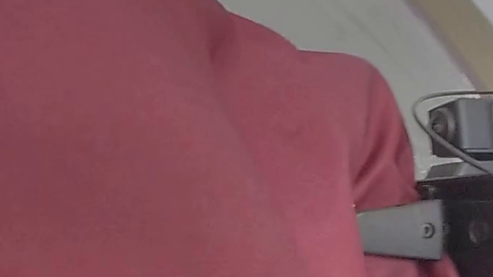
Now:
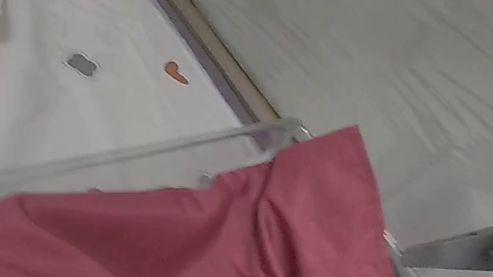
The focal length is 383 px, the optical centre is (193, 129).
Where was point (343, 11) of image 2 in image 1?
[260, 1]
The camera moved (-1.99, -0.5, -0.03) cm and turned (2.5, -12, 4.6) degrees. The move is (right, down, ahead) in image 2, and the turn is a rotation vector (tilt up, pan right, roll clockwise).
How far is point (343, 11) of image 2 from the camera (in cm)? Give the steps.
Same point in image 1: (260, 1)
Lens distortion: too large to triangulate
Depth ≈ 45.1 cm
